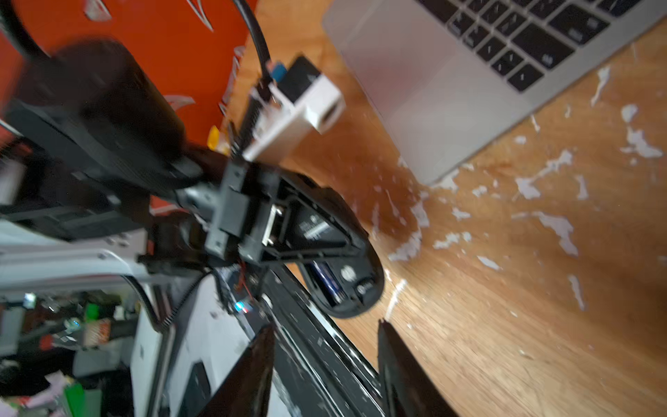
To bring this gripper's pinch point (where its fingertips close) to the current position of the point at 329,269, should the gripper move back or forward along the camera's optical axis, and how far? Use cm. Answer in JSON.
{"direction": "forward", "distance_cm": 8.2}

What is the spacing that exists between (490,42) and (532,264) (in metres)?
0.168

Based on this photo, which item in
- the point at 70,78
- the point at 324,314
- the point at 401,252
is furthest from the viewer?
the point at 324,314

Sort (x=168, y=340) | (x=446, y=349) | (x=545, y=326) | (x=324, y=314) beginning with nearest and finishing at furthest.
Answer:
(x=545, y=326), (x=446, y=349), (x=324, y=314), (x=168, y=340)

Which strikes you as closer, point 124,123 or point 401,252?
point 124,123

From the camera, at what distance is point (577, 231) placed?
0.492 feet

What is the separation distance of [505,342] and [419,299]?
0.064 metres

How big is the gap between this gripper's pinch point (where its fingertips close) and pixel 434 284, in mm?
144

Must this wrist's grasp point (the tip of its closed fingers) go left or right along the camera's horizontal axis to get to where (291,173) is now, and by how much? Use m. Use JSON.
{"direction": "left", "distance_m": 0.026}

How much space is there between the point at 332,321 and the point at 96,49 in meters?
0.291

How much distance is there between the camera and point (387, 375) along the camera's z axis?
0.289 feet

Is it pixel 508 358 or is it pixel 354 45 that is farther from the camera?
pixel 354 45

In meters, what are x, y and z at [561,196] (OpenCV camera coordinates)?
(0.159, -0.004, 0.158)

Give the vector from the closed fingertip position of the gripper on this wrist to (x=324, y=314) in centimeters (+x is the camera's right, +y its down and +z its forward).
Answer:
(-0.4, 7.7, 19.3)

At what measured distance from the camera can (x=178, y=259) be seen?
1.093 ft

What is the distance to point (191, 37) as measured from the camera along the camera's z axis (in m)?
0.540

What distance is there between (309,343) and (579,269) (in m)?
0.269

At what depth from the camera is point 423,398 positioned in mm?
61

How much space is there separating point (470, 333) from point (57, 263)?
0.432 meters

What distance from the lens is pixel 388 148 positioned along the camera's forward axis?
256 mm

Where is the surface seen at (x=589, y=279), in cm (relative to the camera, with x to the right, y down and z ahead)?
(16.2, 4.4, 14.4)

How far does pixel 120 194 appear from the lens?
190 mm

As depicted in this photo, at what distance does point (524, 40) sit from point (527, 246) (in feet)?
0.474

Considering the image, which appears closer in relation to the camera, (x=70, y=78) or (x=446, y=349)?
(x=70, y=78)

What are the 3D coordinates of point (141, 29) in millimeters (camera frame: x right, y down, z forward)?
(-386, -339, 485)

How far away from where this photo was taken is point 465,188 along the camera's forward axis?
19.8 centimetres

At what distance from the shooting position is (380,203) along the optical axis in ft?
0.827
